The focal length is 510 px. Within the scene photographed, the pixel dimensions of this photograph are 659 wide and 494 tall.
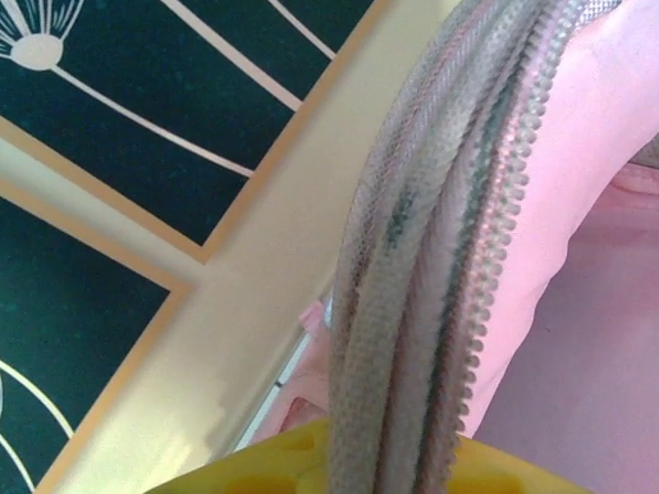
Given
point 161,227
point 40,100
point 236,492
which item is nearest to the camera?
point 236,492

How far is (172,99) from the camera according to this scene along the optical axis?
0.382 metres

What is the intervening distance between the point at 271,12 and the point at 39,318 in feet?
0.947

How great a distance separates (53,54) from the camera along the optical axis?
1.105ft

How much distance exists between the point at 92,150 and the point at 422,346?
360 mm

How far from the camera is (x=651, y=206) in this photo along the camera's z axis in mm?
262

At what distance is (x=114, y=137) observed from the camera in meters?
0.367

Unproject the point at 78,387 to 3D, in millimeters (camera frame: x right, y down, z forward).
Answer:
(-189, 106, 385)

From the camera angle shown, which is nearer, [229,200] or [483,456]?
[483,456]

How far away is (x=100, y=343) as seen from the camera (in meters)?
0.388

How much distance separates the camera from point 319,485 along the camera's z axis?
6.8 centimetres

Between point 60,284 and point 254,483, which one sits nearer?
point 254,483

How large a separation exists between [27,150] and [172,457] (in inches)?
10.55

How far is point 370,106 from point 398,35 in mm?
72

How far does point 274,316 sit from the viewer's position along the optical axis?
1.507 feet

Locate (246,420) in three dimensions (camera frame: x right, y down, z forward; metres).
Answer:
(-0.074, 0.155, 0.450)

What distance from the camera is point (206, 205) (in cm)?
41.2

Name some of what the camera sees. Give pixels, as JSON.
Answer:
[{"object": "grey zipper band", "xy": [458, 210]}]
